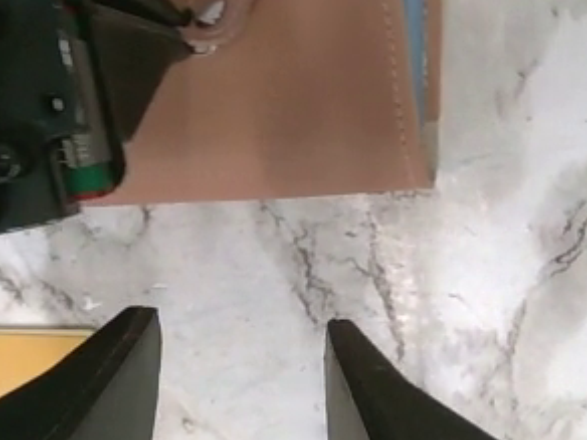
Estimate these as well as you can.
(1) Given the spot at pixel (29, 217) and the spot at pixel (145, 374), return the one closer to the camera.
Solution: That would be the spot at pixel (29, 217).
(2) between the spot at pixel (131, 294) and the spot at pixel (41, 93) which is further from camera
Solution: The spot at pixel (131, 294) is farther.
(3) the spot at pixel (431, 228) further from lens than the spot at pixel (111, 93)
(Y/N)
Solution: Y
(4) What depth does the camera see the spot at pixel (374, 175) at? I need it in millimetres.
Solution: 209 millimetres or so.
